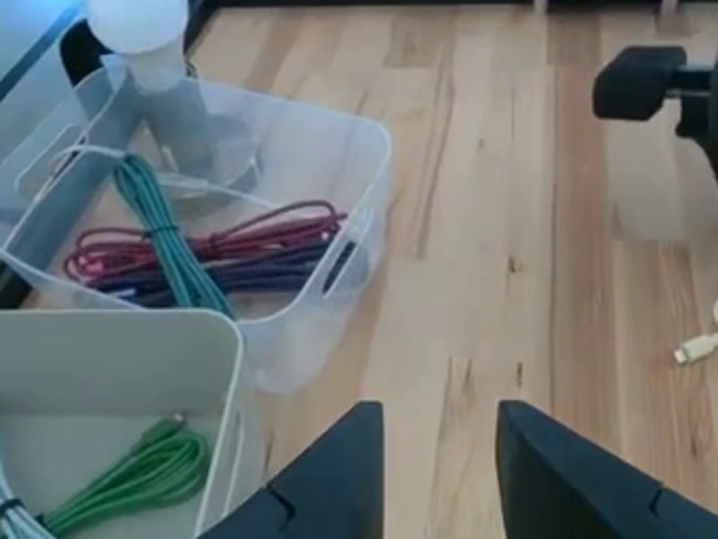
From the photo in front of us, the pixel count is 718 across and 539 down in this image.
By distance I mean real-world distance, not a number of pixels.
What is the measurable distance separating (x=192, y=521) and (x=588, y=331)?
22.6cm

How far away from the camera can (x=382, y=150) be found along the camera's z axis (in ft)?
1.209

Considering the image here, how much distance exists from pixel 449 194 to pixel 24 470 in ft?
0.977

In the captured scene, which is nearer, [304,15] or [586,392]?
[586,392]

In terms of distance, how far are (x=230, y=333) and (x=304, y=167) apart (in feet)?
0.541

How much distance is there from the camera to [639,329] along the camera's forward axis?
0.363 metres

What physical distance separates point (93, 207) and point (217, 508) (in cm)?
27.2

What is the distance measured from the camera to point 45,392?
1.141ft

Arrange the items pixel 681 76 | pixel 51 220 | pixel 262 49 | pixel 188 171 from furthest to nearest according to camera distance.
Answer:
pixel 262 49 > pixel 188 171 > pixel 51 220 > pixel 681 76

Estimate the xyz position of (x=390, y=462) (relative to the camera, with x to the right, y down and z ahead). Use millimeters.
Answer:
(15, 94, 326)

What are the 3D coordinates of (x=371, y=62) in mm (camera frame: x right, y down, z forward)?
(11, -173, 586)

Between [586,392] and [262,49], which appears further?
[262,49]

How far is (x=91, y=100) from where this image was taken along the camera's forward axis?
1.405 ft

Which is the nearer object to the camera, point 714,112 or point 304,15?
point 714,112

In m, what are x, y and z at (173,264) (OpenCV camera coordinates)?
(-0.101, -0.002, 0.378)

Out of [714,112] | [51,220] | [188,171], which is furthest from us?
[188,171]

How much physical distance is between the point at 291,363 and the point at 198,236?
5.28 inches

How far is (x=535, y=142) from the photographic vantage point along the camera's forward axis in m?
0.486

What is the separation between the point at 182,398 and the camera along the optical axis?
34.0 cm

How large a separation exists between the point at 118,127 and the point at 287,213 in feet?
0.396

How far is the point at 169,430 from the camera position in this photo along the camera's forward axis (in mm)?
340

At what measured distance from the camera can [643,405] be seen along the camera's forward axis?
1.084 feet

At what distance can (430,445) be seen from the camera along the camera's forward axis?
0.330 m
